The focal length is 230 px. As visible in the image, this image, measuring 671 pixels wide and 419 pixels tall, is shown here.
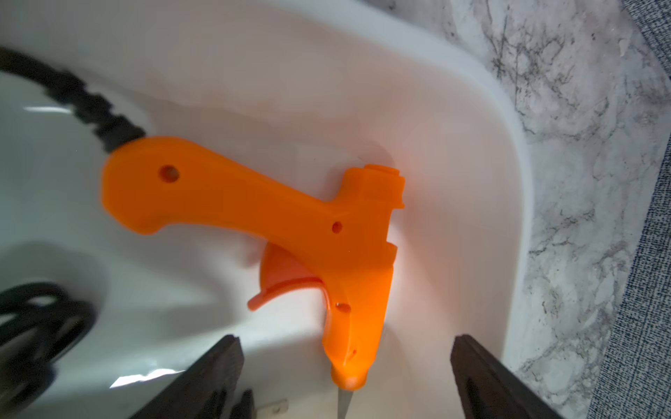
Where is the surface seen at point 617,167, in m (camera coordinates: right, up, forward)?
(0.282, 0.045, 0.241)

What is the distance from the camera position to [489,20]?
0.437ft

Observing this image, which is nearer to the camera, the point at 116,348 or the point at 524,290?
the point at 116,348

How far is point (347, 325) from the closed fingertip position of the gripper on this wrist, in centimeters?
0.8

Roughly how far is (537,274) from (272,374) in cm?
22.7

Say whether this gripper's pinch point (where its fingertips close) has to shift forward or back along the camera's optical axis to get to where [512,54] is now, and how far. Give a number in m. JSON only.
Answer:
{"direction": "forward", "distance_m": 0.051}

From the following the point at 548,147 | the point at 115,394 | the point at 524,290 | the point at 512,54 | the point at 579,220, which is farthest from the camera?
the point at 579,220

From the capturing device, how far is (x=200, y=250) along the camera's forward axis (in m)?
0.088

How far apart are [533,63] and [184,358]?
249 mm

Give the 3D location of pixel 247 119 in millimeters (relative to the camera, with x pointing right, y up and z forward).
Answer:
(-35, 33, 86)

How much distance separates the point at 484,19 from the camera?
0.433 feet

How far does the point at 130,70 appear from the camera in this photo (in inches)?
2.75

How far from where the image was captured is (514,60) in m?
0.148

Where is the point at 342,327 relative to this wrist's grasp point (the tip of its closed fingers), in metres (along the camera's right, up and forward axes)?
(0.000, 0.005, 0.006)

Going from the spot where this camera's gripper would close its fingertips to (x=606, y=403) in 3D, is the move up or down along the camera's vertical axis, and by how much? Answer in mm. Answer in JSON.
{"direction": "down", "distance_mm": 224}

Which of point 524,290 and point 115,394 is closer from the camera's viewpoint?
point 115,394

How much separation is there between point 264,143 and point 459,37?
0.387 ft

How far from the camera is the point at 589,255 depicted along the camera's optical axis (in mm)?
249

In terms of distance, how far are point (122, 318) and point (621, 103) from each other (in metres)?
0.388

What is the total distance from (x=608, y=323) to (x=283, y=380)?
438 mm

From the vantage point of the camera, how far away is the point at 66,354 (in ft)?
0.250

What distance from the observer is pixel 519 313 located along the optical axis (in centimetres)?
20.5

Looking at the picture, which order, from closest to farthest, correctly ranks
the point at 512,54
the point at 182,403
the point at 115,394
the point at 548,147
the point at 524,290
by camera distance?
the point at 182,403 < the point at 115,394 < the point at 512,54 < the point at 548,147 < the point at 524,290

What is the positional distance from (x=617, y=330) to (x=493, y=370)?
452 mm

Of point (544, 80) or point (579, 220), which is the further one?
point (579, 220)

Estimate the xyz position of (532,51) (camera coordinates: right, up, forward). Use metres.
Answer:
(0.125, 0.100, 0.154)

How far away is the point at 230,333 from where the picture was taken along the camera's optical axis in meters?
0.100
